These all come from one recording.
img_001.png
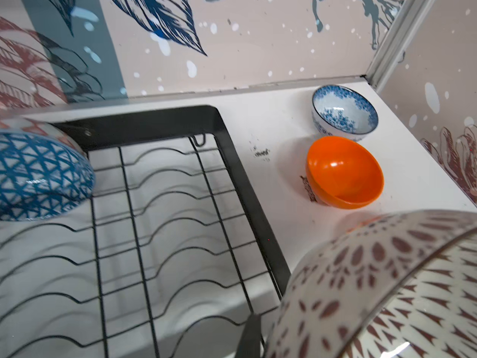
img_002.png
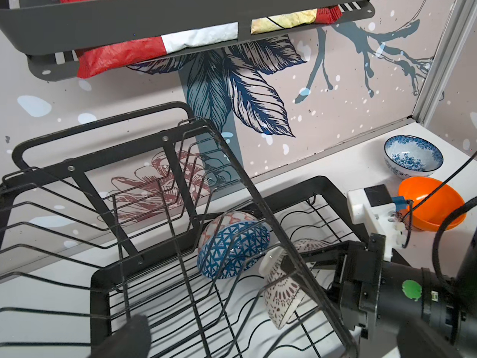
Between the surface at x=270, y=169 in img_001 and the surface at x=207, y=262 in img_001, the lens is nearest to the surface at x=207, y=262 in img_001.
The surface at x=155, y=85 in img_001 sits 47.9 centimetres from the camera.
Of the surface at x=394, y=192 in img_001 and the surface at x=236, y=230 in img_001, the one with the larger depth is the surface at x=394, y=192 in img_001.
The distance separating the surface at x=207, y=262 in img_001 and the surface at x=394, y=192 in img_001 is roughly 32.3 centimetres.
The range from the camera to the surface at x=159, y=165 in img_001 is 34.9 centimetres.
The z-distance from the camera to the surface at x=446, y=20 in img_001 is 44.8 centimetres.
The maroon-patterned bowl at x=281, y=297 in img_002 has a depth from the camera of 27.5 centimetres.
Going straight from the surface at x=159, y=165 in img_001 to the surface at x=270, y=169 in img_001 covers 16.0 centimetres.
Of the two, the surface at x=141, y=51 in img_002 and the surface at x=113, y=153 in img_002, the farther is the surface at x=113, y=153 in img_002.
